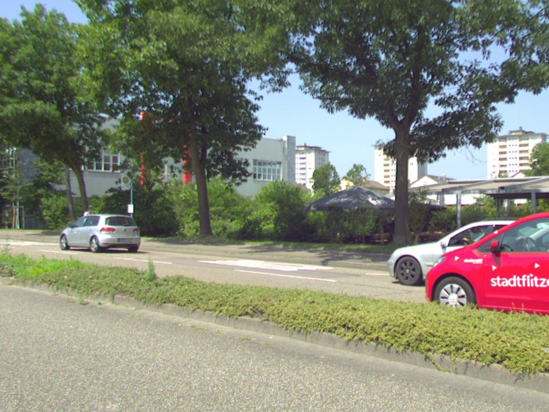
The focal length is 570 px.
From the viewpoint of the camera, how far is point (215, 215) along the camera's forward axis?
149ft

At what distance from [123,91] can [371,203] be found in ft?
41.8

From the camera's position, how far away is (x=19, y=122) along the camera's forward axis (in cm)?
3327

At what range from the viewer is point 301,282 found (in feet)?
39.9

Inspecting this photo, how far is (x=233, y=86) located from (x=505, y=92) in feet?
51.2

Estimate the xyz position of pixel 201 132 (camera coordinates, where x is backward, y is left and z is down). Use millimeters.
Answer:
(-29224, 3614, -3616)

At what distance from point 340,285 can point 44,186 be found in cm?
5367

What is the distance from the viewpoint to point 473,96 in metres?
19.0

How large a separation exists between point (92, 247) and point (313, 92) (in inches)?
421

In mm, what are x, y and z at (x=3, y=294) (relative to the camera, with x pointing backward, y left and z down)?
(-10329, 4639, 1467)

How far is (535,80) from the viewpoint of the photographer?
14887 millimetres

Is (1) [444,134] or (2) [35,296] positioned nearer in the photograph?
(2) [35,296]

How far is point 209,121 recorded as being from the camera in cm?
2525

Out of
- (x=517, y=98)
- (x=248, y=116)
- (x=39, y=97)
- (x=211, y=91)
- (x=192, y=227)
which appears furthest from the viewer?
(x=192, y=227)

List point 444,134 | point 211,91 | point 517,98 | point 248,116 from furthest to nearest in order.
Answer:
point 248,116 > point 211,91 > point 444,134 > point 517,98

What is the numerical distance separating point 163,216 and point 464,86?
2747 centimetres

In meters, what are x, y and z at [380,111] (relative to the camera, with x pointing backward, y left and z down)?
(-19.67, -3.74, -3.23)

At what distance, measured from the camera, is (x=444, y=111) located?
19.5 m

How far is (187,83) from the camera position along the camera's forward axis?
23.6 metres

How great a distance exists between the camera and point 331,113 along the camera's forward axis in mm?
25047

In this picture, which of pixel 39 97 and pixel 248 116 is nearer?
pixel 248 116

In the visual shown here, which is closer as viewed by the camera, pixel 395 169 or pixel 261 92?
pixel 395 169

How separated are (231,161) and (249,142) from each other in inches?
158
